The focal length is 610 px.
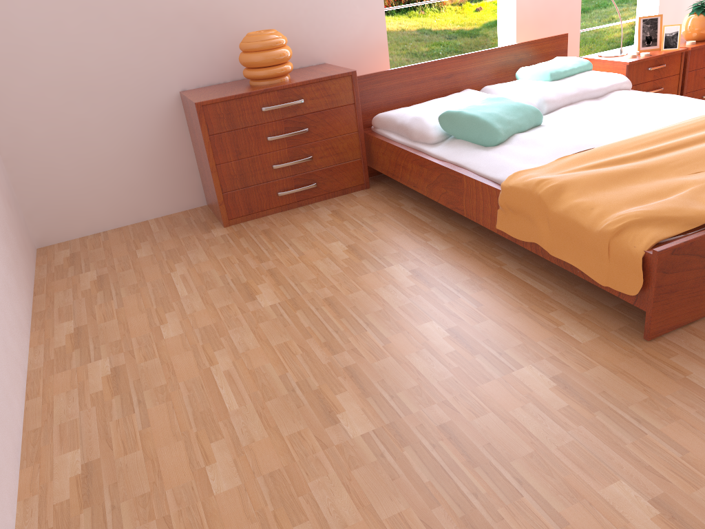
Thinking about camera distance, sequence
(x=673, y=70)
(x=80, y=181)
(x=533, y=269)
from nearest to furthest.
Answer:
(x=533, y=269) < (x=80, y=181) < (x=673, y=70)

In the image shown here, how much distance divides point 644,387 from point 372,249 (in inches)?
49.6

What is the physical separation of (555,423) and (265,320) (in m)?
1.06

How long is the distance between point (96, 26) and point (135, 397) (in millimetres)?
1894

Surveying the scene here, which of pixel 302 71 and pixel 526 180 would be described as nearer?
pixel 526 180

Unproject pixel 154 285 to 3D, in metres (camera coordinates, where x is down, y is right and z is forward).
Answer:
(0.09, -0.83, 2.56)

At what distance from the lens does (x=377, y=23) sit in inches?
134

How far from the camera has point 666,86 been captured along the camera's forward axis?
353cm

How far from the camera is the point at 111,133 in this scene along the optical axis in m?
3.06

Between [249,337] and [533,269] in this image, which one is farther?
[533,269]

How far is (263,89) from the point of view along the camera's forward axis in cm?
288

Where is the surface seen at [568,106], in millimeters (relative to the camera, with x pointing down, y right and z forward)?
(-800, 1093, 3093)

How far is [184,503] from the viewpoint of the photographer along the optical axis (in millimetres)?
1464

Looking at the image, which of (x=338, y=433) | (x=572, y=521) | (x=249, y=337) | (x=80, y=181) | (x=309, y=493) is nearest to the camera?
(x=572, y=521)

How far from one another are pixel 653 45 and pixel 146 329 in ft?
10.5

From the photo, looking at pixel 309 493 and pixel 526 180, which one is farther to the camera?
pixel 526 180

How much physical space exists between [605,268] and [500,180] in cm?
61

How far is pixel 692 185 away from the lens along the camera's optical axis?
1.96 metres

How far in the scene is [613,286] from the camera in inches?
72.5

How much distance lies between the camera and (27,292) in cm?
251

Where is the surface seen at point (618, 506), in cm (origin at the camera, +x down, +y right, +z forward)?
(52, 57, 130)

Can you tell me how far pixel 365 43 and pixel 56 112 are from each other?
166 cm

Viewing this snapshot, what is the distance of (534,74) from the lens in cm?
335
